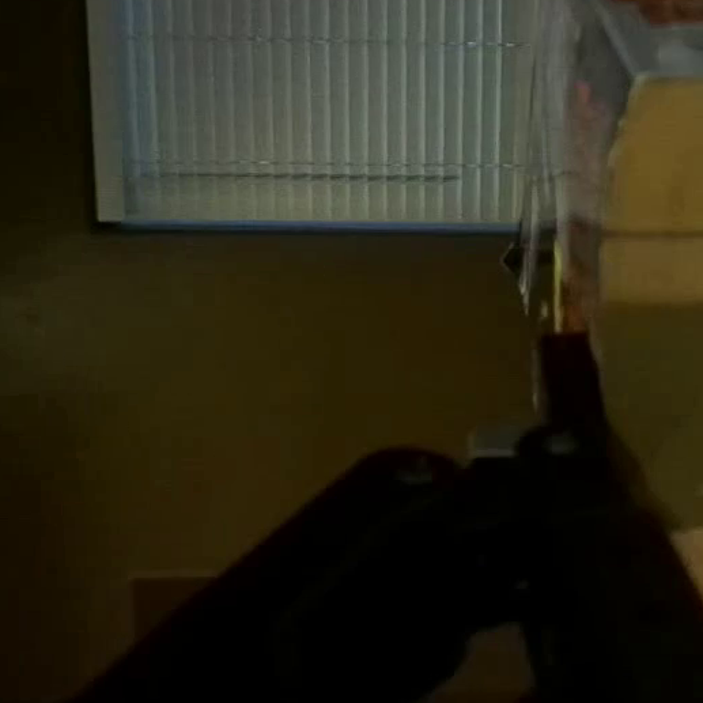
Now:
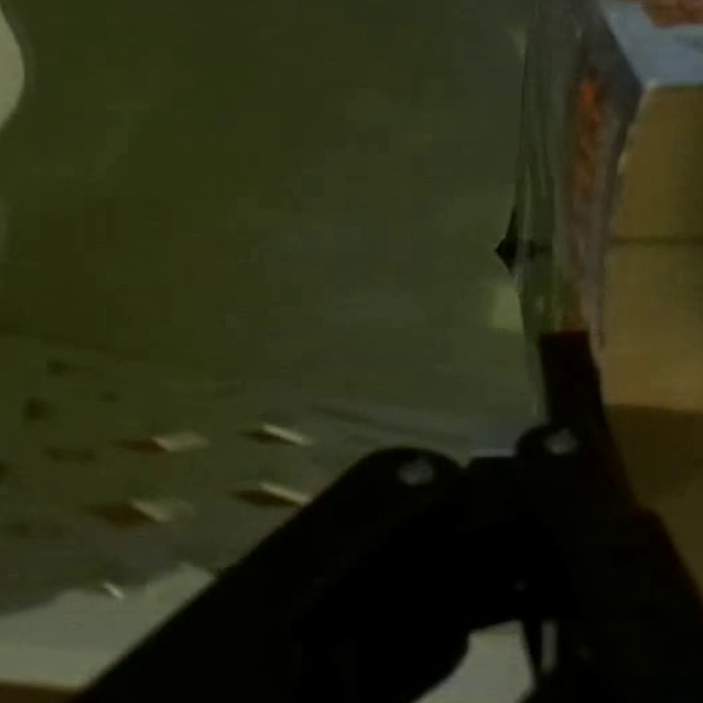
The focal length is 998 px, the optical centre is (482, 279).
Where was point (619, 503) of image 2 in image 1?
on the gripper
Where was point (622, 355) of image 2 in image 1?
moved
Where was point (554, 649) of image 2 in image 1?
on the gripper
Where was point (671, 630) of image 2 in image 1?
on the gripper
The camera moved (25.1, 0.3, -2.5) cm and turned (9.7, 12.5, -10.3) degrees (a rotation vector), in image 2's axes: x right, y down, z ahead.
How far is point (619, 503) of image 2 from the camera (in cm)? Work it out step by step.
Same point in image 1: it moves with the camera, so can't triangulate
Depth ≈ 10.7 cm
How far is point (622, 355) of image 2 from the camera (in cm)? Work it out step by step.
Same point in image 1: it moved, so can't triangulate
Depth ≈ 13.8 cm
